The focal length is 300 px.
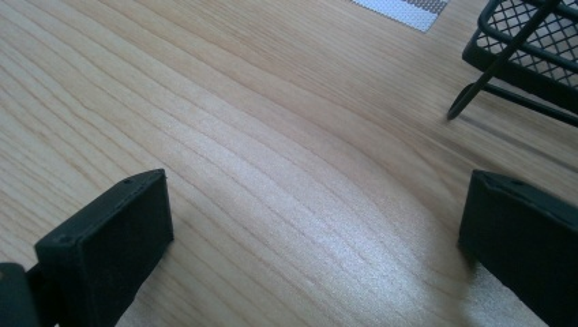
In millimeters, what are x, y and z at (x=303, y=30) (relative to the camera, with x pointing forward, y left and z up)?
(138, -7, 62)

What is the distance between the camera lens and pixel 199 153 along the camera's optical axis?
110mm

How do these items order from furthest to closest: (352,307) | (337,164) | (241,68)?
(241,68)
(337,164)
(352,307)

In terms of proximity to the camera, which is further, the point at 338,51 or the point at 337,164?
the point at 338,51

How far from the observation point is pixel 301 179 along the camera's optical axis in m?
0.105

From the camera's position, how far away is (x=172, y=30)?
138 millimetres

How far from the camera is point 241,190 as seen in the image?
0.104 m

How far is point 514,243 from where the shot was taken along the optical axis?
2.63 inches

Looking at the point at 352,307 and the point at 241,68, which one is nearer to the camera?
the point at 352,307

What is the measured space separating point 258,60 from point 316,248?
0.273 ft

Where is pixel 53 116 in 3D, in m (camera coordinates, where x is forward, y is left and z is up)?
(0.117, 0.093, 0.019)

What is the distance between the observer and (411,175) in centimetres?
10.6

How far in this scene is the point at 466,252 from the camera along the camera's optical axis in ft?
0.309

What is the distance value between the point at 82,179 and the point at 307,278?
0.283 feet

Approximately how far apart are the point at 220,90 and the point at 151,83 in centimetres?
2.9

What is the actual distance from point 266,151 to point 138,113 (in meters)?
0.054

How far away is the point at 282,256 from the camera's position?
94 mm
